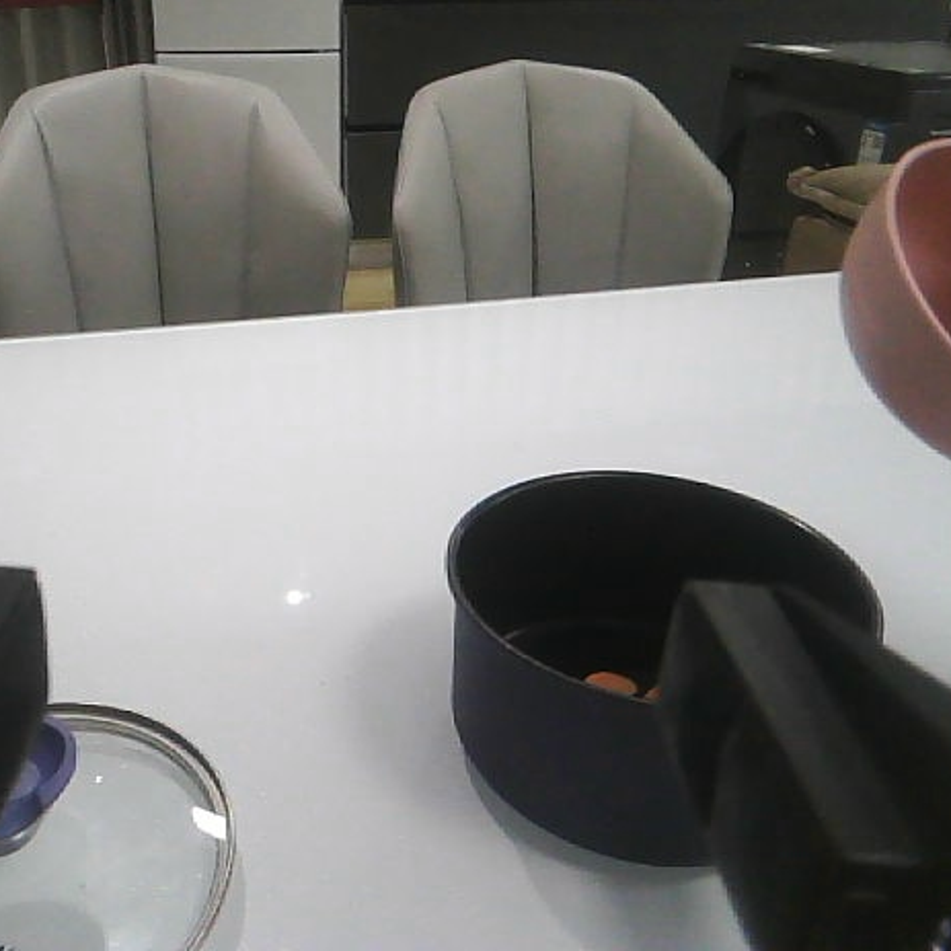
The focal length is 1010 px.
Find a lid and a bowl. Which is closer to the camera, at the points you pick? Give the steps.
Lid: at (124, 869), depth ≈ 39.4 cm
Bowl: at (569, 565), depth ≈ 50.3 cm
Comparison: 39.4 < 50.3
Closer to the camera: lid
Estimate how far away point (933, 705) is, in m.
0.084
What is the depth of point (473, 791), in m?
0.426
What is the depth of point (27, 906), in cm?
38.0
